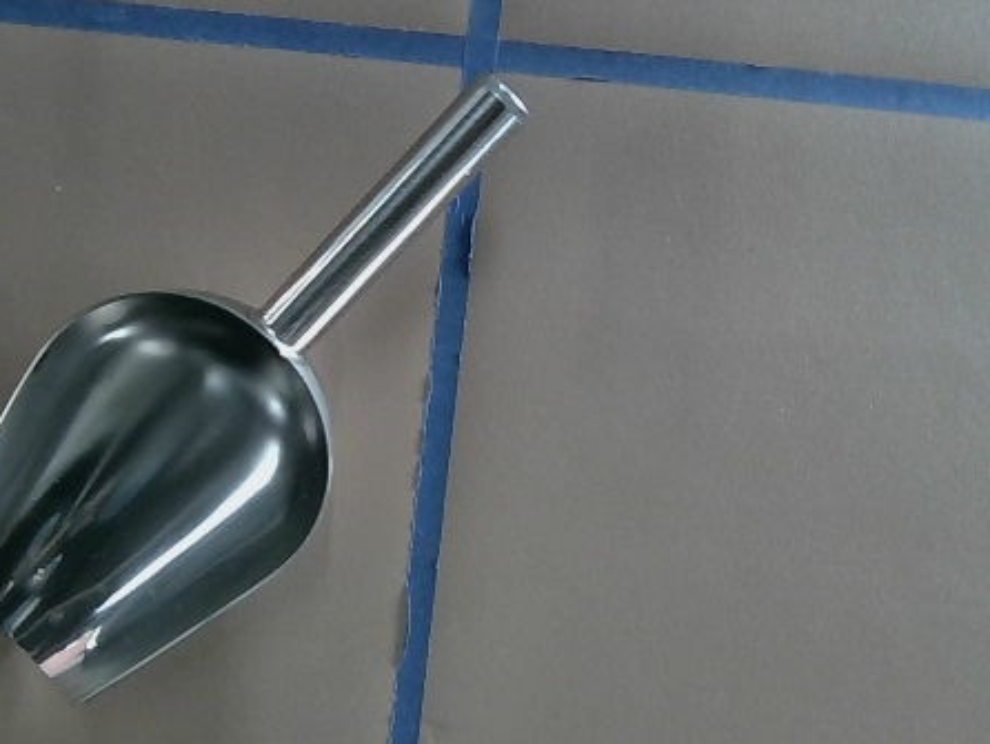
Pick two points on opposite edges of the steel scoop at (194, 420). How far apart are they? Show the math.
True size ≈ 23.3 cm
Edge pixels: (5, 632), (498, 81)
Size in the image = sqrt((498 - 5)^2 + (632 - 81)^2) = 739 px
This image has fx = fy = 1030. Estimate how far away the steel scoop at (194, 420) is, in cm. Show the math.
Depth = focal length * true size / size in the image = 1030 * 23.3 / 739 = 32.5 cm
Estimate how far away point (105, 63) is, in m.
0.331
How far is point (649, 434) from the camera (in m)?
0.341
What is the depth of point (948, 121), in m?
0.328
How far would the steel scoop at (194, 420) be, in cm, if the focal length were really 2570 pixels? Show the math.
Depth = focal length * true size / size in the image = 2570 * 23.3 / 739 = 81.0 cm
